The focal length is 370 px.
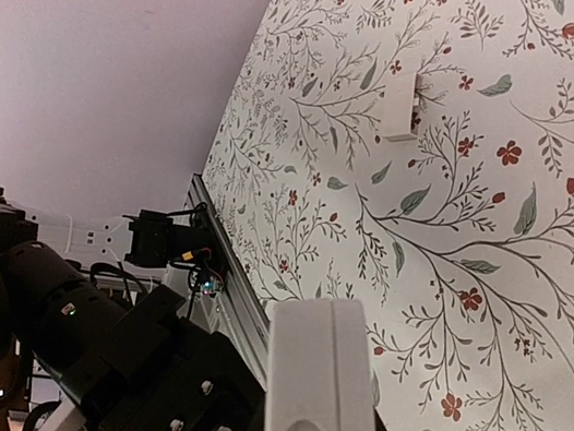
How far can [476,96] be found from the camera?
0.229 m

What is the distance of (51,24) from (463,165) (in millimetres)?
703

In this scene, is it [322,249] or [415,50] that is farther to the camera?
[322,249]

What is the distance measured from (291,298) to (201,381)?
0.254 meters

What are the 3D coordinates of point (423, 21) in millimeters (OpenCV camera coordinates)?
(118, -171, 281)

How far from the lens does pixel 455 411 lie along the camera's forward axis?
0.082 meters

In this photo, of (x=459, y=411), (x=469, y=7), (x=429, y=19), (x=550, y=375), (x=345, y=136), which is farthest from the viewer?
(x=345, y=136)

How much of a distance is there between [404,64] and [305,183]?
167 mm

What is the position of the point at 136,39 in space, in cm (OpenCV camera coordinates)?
(-28.6, -32.7, 61.0)

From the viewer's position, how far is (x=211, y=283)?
0.557 metres

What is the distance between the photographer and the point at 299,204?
0.406 m

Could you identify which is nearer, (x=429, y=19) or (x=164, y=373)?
(x=164, y=373)

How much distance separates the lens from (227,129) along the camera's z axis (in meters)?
0.656

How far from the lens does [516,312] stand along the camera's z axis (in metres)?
0.183

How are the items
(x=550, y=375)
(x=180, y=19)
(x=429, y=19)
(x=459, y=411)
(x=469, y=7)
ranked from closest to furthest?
(x=459, y=411), (x=550, y=375), (x=469, y=7), (x=429, y=19), (x=180, y=19)

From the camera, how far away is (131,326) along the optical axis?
0.138 metres

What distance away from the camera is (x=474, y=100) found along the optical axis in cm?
23.1

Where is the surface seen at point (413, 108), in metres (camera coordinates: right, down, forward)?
(0.101, -0.086, 0.280)

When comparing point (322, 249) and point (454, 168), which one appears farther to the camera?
point (322, 249)

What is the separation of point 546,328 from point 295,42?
46.8 centimetres

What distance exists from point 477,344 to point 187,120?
67.4 cm

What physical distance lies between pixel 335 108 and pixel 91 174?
569 millimetres

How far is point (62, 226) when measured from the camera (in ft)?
1.469
